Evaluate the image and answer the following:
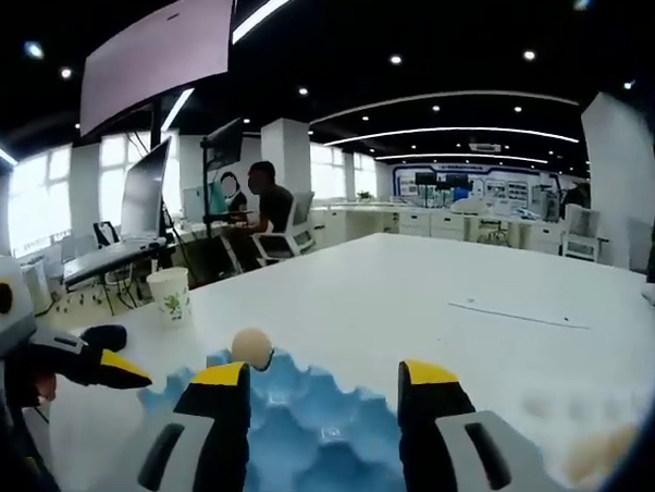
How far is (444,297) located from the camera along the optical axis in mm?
365

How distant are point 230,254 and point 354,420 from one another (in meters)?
2.04

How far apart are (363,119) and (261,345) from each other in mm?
5148

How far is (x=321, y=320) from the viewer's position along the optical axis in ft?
1.06

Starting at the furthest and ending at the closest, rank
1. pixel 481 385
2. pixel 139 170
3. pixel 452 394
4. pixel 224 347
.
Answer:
pixel 139 170 → pixel 224 347 → pixel 481 385 → pixel 452 394

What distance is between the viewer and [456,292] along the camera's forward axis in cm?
38.3

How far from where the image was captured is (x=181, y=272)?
0.31 meters

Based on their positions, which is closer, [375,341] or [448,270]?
[375,341]

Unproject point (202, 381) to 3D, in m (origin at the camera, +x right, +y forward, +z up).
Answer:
(-0.048, 0.068, -0.051)

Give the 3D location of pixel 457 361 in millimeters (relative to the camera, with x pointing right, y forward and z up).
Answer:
(146, 203, -127)

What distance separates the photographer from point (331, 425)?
116 mm

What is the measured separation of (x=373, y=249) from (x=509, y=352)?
0.56 meters

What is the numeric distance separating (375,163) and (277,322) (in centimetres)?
627.4

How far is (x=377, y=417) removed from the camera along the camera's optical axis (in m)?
0.12

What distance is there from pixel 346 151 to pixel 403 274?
6285 millimetres

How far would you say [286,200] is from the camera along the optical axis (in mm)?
1883

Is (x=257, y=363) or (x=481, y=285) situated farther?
(x=481, y=285)

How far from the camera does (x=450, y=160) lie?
5.71 metres

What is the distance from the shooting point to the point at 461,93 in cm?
267.0

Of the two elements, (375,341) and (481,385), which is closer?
(481,385)

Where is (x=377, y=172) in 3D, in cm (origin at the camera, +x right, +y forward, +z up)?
(134.9, 597.5, 201.4)

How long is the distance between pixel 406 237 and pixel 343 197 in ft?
18.09

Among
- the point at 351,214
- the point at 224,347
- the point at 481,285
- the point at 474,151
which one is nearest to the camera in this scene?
the point at 224,347
